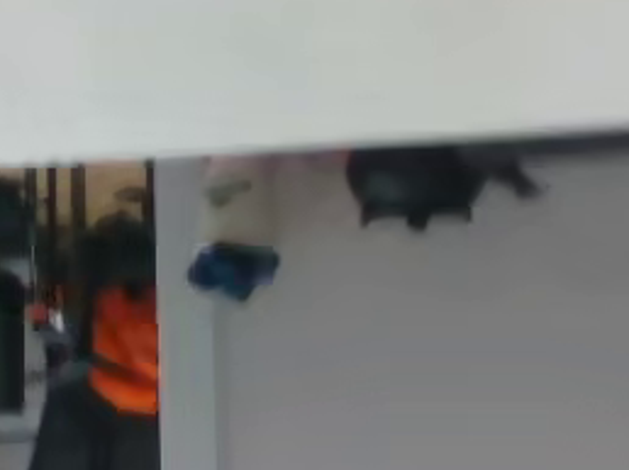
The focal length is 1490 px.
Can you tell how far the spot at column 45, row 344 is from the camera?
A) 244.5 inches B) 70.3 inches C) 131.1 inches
C
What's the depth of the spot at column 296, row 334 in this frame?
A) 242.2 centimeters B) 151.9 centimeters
B
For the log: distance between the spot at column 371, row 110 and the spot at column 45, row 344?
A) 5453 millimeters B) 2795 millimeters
B
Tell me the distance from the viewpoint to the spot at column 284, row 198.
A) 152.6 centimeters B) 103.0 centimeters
A
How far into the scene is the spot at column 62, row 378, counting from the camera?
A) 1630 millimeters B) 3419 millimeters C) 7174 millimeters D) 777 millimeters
B
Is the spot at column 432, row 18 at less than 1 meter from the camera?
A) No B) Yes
B
